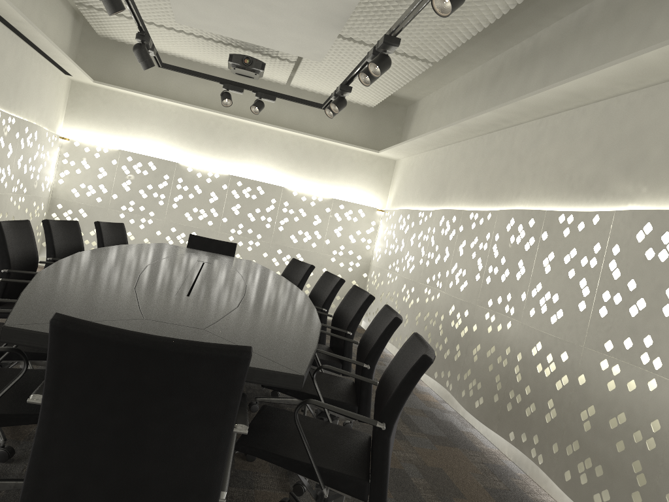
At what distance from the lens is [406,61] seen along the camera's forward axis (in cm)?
465

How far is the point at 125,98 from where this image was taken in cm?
633

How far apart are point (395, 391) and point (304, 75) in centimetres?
472

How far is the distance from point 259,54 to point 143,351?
4678 mm

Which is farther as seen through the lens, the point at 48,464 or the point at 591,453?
the point at 591,453

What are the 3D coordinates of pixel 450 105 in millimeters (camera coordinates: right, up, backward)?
(1087, 1362, -5430)

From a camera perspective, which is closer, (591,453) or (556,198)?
(591,453)

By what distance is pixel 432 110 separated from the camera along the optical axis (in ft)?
19.5

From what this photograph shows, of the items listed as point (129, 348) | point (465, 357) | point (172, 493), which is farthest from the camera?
point (465, 357)

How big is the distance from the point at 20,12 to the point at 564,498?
4.42 m

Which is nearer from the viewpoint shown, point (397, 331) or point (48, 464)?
point (48, 464)

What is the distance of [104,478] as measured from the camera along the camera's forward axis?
1.24 meters

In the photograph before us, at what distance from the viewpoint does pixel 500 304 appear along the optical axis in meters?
3.61

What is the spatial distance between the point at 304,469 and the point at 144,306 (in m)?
0.77

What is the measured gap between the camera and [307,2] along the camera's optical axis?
9.72ft

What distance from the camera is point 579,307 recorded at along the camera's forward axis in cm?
291

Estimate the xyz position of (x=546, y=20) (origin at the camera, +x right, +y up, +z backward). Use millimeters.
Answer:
(1381, 1500, -3773)

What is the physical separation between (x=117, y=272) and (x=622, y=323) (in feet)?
7.29

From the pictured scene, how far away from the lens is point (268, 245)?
6579 millimetres

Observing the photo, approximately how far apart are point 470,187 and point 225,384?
12.0 feet

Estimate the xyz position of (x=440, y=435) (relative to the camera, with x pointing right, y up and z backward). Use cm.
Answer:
(62, -108, -341)

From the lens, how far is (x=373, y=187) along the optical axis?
689 cm

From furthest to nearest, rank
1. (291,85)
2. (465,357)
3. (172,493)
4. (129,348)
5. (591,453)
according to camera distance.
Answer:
(291,85), (465,357), (591,453), (172,493), (129,348)
